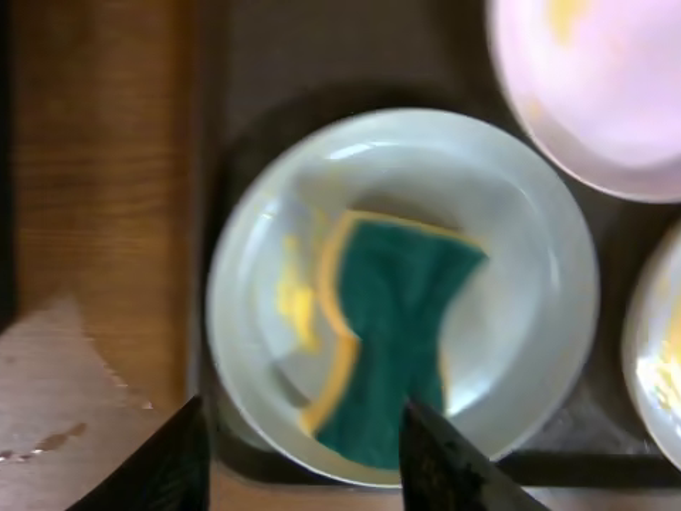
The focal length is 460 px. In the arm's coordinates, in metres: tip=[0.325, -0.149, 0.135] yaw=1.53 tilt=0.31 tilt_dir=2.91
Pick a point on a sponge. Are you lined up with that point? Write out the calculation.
Sponge: at (397, 264)
Going straight down, the gripper lands at: (289, 282)
Offset right in the picture ≈ 0.046 m
Offset up in the picture ≈ 0.016 m
Picture right, in the arm's axes = (cos(yaw), sin(yaw)) = (cos(1.53), sin(1.53)) = (0.041, 0.999)
Picture up, in the arm's axes = (-sin(yaw), cos(yaw)) = (-0.999, 0.041)
Move = offset right * picture right + offset up * picture up = 0.046 * (0.041, 0.999) + 0.016 * (-0.999, 0.041) = (-0.014, 0.047) m
Target = tip + move = (0.325, -0.149) + (-0.014, 0.047) = (0.311, -0.102) m
Distance to move = sqrt((-0.014)^2 + 0.047^2) = 0.049 m
Lined up (within 0.02 m)? 0.049 >= 0.02, so no
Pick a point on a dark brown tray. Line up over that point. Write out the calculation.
Dark brown tray: at (305, 61)
Going straight down, the gripper lands at: (289, 282)
Offset right in the picture ≈ 0.007 m
Offset up in the picture ≈ 0.107 m
Picture right, in the arm's axes = (cos(yaw), sin(yaw)) = (cos(1.53), sin(1.53)) = (0.041, 0.999)
Picture up, in the arm's axes = (-sin(yaw), cos(yaw)) = (-0.999, 0.041)
Move = offset right * picture right + offset up * picture up = 0.007 * (0.041, 0.999) + 0.107 * (-0.999, 0.041) = (-0.107, 0.011) m
Target = tip + move = (0.325, -0.149) + (-0.107, 0.011) = (0.218, -0.138) m
Distance to move = sqrt((-0.107)^2 + 0.011^2) = 0.108 m
Lined up already (within 0.02 m)? 0.108 >= 0.02, so no
